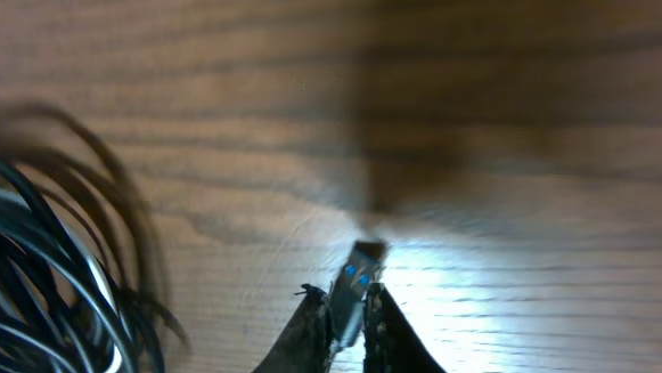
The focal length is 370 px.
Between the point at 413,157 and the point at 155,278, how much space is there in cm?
11.8

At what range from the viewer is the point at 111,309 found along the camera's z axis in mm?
150

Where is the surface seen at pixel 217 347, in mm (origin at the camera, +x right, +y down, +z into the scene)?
(-48, 68, 156)

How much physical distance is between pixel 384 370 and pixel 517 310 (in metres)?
0.08

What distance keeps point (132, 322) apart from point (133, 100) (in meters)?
0.09

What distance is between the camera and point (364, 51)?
0.11 metres

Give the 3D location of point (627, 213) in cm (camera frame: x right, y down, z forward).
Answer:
(8.4, 0.8, 10.1)

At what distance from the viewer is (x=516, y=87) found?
0.10m

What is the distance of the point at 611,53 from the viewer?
93 mm

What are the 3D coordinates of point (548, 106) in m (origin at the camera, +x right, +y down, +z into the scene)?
(0.060, -0.022, 0.100)

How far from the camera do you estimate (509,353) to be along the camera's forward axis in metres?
0.12

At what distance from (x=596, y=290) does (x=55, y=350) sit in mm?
211

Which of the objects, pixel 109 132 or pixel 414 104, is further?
pixel 109 132

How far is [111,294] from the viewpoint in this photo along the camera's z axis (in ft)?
0.50

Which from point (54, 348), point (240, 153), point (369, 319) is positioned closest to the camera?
point (369, 319)

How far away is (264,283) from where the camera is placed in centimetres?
14.1

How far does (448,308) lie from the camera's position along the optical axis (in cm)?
12.3

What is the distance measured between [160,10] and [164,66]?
0.060ft

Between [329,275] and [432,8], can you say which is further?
[329,275]

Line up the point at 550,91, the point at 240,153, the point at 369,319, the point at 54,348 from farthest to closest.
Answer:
the point at 54,348
the point at 240,153
the point at 550,91
the point at 369,319

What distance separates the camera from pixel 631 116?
0.313 feet

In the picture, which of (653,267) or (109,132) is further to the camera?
(109,132)

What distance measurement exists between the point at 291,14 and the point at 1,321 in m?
0.18
